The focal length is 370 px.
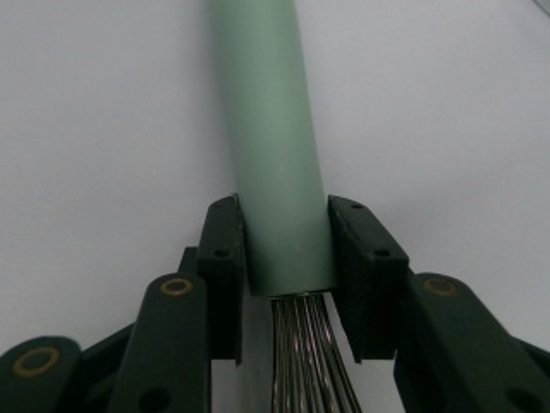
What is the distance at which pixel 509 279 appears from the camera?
0.123m

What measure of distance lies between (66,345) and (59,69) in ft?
0.298

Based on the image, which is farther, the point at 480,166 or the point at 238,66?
the point at 480,166

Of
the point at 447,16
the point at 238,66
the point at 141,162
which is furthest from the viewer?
the point at 447,16

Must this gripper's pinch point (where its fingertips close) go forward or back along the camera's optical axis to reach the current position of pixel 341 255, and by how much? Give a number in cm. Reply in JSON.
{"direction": "back", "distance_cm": 2.8}

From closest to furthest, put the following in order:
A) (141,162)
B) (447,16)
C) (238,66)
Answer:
(238,66) → (141,162) → (447,16)

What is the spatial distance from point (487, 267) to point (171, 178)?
0.103 metres

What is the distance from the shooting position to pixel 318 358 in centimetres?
8.3

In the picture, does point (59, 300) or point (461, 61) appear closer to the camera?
point (59, 300)

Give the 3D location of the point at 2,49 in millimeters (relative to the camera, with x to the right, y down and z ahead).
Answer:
(-85, -49, 109)

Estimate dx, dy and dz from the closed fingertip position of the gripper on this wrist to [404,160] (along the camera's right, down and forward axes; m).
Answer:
(0.041, -0.022, 0.009)

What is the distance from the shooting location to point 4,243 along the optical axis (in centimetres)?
10.2

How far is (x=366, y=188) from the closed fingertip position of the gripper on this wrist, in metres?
0.032

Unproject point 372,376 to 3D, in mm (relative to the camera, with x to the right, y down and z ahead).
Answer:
(25, 45, 100)

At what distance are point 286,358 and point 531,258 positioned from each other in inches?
3.60

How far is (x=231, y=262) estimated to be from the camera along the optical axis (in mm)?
71

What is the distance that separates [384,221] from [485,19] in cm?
8.0

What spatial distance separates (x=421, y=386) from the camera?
0.066m

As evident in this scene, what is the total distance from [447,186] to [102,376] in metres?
0.111

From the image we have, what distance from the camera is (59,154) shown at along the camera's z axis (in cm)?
10.7

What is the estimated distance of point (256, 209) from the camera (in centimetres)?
8.5

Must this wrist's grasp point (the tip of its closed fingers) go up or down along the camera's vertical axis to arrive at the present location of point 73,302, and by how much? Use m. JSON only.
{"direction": "down", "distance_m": 0.020}

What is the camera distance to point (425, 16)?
0.131m

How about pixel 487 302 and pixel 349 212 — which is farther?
pixel 487 302

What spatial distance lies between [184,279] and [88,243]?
0.052 metres

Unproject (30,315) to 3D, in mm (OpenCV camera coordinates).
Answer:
(-70, 31, 101)

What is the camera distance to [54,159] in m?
0.107
